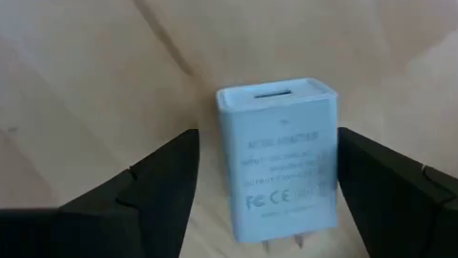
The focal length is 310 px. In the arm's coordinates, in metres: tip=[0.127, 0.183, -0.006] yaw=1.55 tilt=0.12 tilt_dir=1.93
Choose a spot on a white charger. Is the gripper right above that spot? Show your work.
White charger: at (279, 160)
Going straight down, the gripper lands at: (273, 145)
Gap right in the image: about -0.002 m
Gap up in the image: about 0.006 m (as if seen from straight overhead; perspective puts the point's pixel below the landing spot)
Image right, in the arm's axes = (cos(yaw), sin(yaw)) = (cos(1.55), sin(1.55)) = (0.021, 1.000)
Image up, in the arm's axes = (-sin(yaw), cos(yaw)) = (-1.000, 0.021)
Move = gap right * image right + gap up * image up = -0.002 * (0.021, 1.000) + 0.006 * (-1.000, 0.021) = (-0.006, -0.002) m
Target = tip + move = (0.127, 0.183) + (-0.006, -0.002) = (0.121, 0.181) m
Distance to move = sqrt((-0.006)^2 + (-0.002)^2) = 0.006 m
Lined up (within 0.02 m)? 0.006 < 0.02, so yes
